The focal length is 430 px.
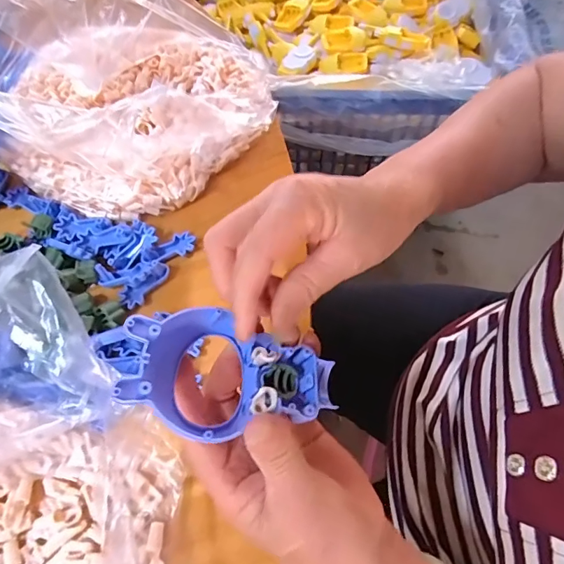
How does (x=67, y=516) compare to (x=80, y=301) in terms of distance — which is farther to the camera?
(x=80, y=301)

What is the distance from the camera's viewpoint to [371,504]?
23.2 centimetres

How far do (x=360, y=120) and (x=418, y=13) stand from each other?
425 millimetres

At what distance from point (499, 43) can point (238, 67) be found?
84.5cm

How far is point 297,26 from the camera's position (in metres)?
1.052

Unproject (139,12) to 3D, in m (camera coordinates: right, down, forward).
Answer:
(-0.119, -0.226, 0.338)

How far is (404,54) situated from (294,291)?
3.176ft

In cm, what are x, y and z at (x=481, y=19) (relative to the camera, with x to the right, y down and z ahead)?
(47.6, -62.9, 95.7)

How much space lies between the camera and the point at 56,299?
0.759 ft

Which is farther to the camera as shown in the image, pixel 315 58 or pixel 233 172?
pixel 315 58

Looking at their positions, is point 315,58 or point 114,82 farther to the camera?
point 315,58

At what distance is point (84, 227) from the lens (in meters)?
0.320

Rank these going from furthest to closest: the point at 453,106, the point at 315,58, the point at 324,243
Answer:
the point at 315,58, the point at 453,106, the point at 324,243

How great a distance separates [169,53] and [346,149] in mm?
555

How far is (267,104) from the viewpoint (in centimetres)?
34.4

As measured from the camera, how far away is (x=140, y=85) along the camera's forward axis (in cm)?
36.6

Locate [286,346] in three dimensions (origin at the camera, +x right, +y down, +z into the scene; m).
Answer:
(0.002, 0.032, 0.222)

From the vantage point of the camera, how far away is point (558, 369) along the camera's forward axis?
0.747 feet

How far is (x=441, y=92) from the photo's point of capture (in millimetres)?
797

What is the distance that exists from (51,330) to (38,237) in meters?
0.130

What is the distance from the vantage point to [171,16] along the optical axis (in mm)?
346

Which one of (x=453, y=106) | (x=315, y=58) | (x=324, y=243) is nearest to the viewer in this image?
(x=324, y=243)
